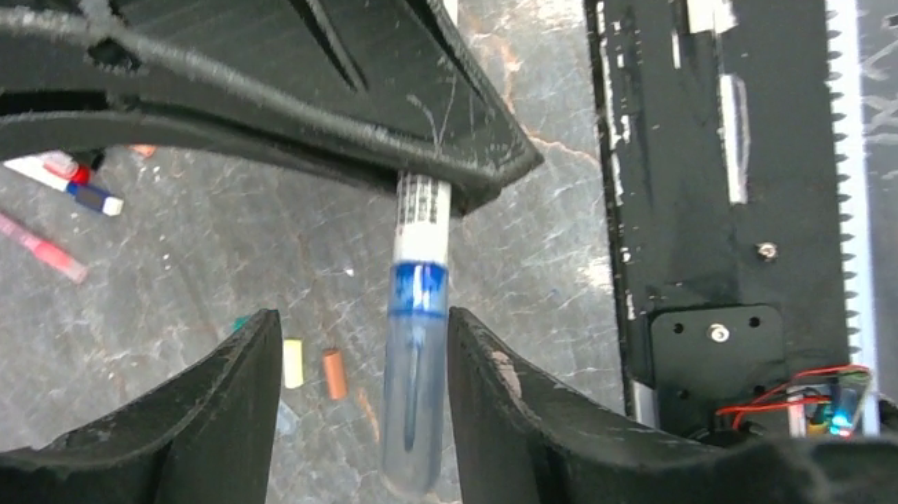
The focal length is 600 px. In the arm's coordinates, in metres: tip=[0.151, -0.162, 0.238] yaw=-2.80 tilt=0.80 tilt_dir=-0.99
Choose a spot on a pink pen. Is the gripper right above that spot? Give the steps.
Pink pen: at (46, 252)
Spot straight below the gripper: (455, 237)
Offset right in the picture ≈ -0.290 m
Offset up in the picture ≈ -0.015 m
Picture right, in the arm's axes = (cos(yaw), sin(yaw)) = (cos(-2.80), sin(-2.80)) = (-0.942, -0.335)
Picture up, in the arm's axes = (-sin(yaw), cos(yaw)) = (0.335, -0.942)
Move = offset right × picture right + offset up × picture up = -0.290 × (-0.942, -0.335) + (-0.015) × (0.335, -0.942) = (0.268, 0.111) m
Target = tip + move = (0.151, -0.162) + (0.268, 0.111) = (0.419, -0.051) m
Distance to move = √(0.268² + 0.111²) = 0.290 m
Lined up (within 0.02 m)? 0.290 ≥ 0.02, so no
